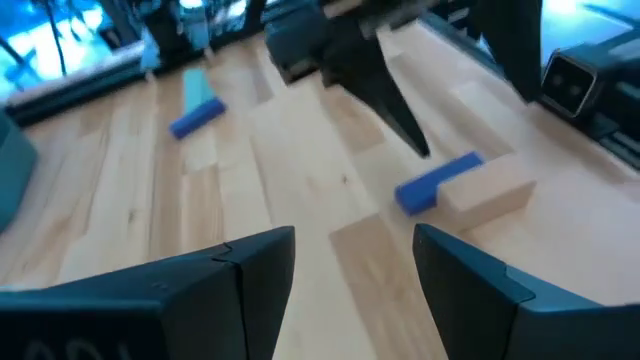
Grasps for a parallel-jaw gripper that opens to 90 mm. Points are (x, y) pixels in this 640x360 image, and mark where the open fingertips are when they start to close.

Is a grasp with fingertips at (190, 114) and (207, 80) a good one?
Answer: No

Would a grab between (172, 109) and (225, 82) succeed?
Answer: Yes

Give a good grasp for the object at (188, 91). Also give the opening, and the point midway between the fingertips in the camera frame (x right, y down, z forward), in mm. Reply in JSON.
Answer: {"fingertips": [[174, 110], [223, 82]], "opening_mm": 79, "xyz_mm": [-175, -124, 457]}

